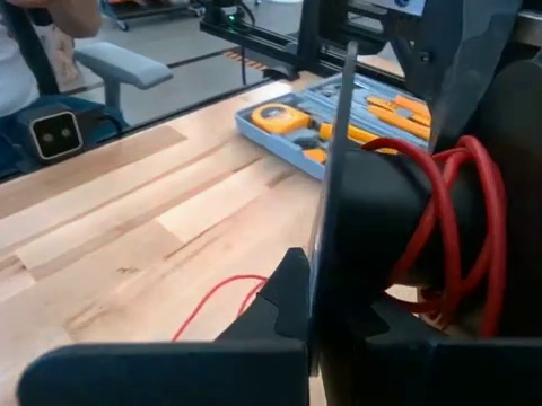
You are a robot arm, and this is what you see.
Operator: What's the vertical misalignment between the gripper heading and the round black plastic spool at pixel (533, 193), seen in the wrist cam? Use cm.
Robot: Up by 2.9 centimetres
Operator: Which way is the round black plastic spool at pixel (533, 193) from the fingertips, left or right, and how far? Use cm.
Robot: Right by 4.7 centimetres
